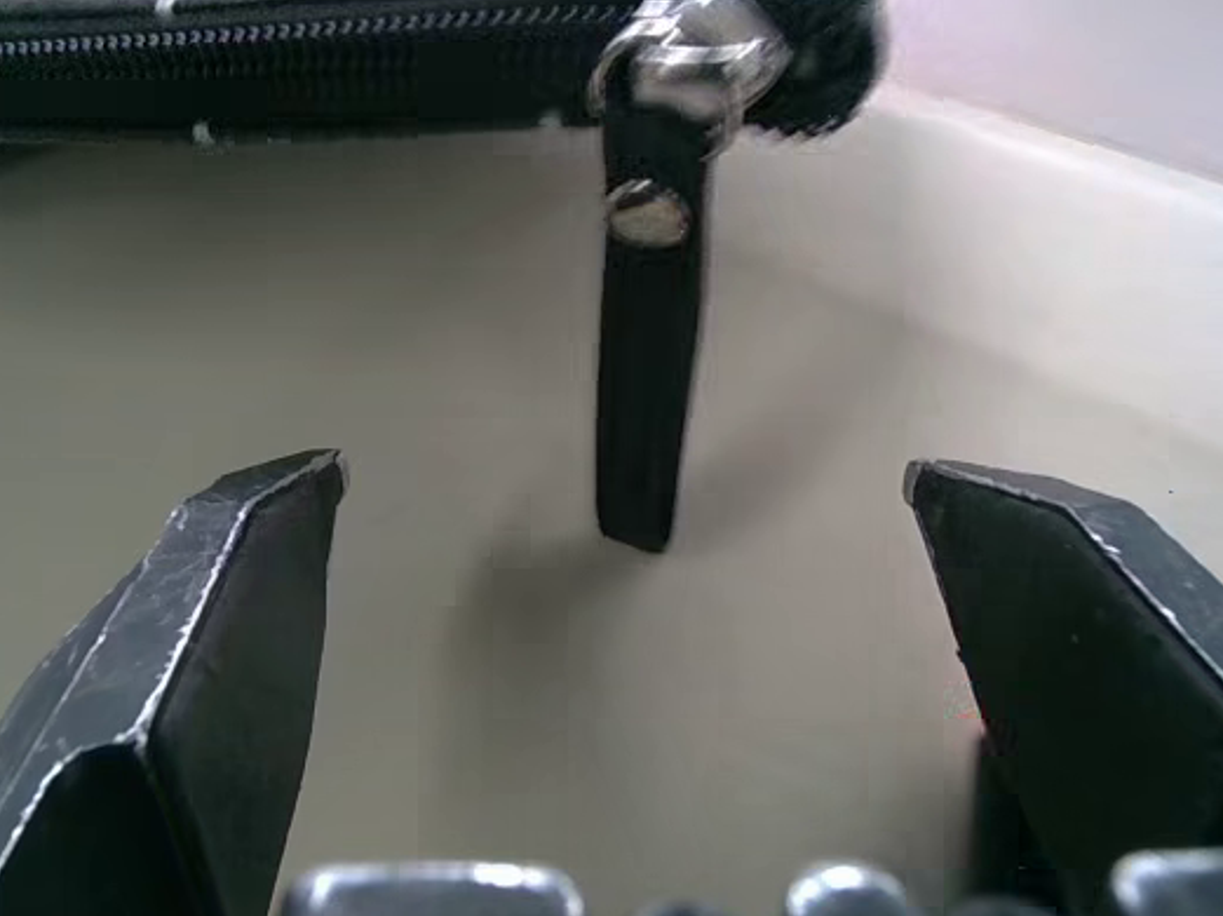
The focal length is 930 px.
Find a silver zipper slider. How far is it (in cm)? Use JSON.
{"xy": [700, 52], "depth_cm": 8.1}
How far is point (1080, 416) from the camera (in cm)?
12.8
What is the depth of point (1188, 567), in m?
0.07
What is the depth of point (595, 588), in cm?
11.8
